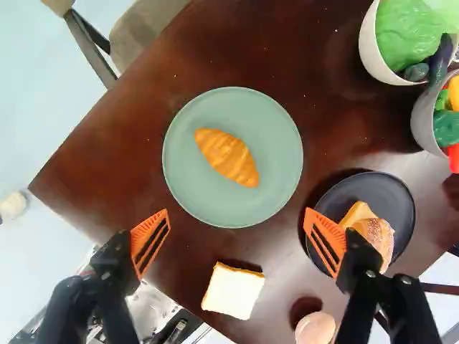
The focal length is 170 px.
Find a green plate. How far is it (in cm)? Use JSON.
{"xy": [276, 186], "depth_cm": 34.1}
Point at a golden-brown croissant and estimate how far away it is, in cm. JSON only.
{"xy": [227, 157], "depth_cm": 28.4}
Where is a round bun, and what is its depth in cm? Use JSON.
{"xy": [378, 237], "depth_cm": 30.9}
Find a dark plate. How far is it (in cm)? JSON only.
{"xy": [403, 204], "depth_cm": 37.2}
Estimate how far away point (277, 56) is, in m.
0.302
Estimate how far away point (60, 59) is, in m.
0.903
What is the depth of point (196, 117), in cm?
30.1
